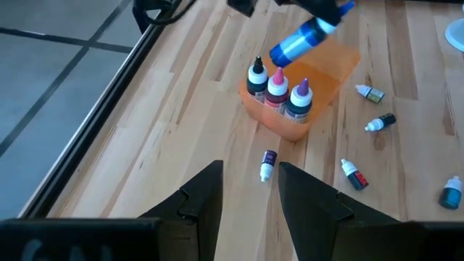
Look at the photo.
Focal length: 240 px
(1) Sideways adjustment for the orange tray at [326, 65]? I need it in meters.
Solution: Right: 0.168m.
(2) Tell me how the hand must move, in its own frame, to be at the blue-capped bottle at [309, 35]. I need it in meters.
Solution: Right: 0.083m, up: 0.069m, forward: 0.215m.
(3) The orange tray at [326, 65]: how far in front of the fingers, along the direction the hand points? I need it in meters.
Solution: Approximately 0.373m.
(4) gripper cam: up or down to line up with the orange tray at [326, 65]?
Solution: Up.
